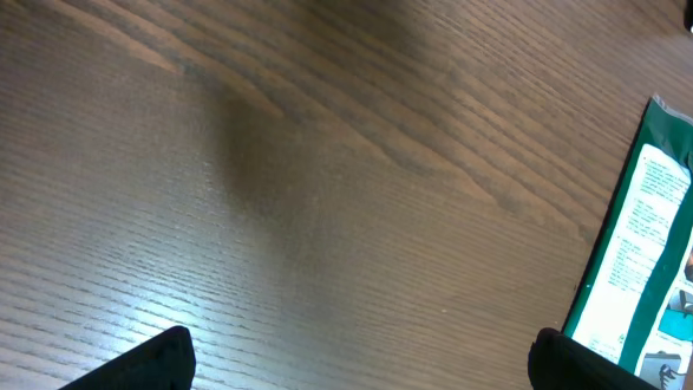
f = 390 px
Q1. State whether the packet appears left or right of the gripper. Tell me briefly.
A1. Right, I think.

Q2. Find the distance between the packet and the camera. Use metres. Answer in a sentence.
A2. It's roughly 0.315 m from the lens.

